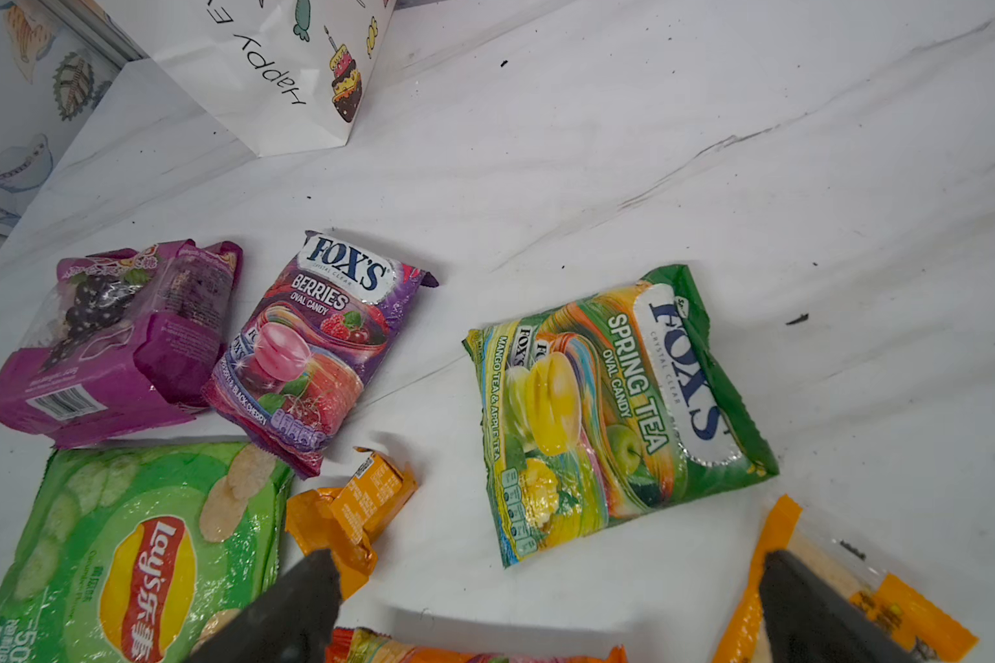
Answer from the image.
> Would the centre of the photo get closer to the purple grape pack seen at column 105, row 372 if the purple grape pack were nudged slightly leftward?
no
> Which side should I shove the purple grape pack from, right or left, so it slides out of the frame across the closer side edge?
right
